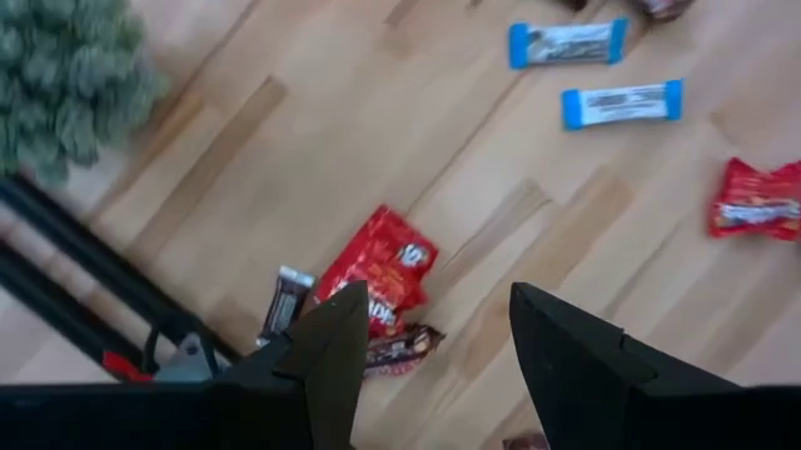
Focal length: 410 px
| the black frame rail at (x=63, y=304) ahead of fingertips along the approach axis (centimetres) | 19.6 |
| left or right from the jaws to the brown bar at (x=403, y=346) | left |
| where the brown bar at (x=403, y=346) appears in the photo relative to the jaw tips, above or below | below |
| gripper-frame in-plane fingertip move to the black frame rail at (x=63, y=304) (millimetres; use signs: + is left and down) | [296, 118] |
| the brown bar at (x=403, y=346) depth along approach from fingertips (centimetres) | 18.2 |
